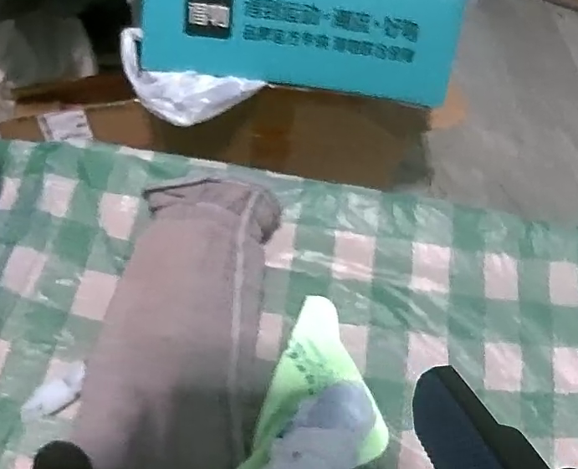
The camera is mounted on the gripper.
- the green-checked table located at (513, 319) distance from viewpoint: 361 mm
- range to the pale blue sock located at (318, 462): 243 mm
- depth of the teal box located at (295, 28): 510 mm
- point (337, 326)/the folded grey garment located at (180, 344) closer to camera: the folded grey garment located at (180, 344)
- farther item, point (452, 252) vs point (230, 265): point (452, 252)
